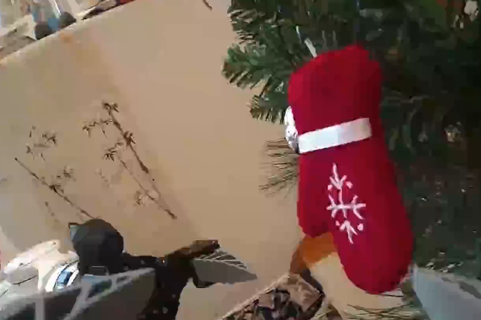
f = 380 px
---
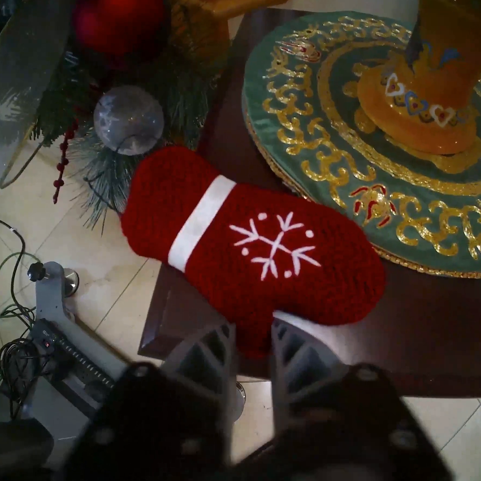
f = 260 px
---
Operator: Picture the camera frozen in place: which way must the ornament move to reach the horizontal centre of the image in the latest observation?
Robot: Right
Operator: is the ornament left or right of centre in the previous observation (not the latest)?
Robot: Right
